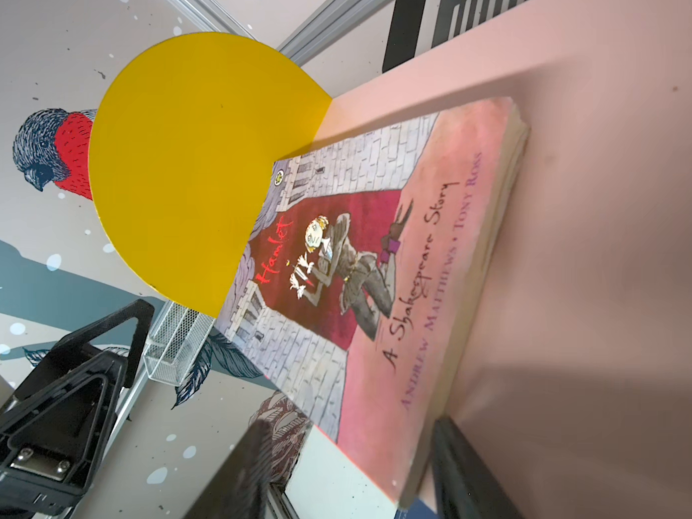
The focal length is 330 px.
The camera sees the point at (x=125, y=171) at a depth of 21.6cm.
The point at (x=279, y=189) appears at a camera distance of 25.2cm.
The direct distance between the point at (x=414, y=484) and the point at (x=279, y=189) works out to 19.9cm.
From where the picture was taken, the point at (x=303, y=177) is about 23.0cm away.
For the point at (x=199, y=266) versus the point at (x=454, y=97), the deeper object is the point at (x=199, y=266).
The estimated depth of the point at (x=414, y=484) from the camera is 10.6cm.
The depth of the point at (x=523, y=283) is 10.4cm.
